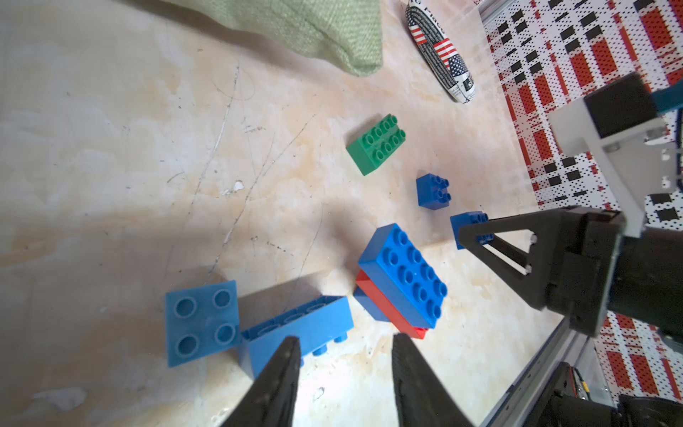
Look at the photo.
Prompt: The square light blue brick at (201, 321) left of the gripper? Answer yes or no.
Response: yes

Prompt: How far forward along the gripper's axis does the square light blue brick at (201, 321) sit relative to the gripper's fingertips? (in cm) Number only.
Response: 2.1

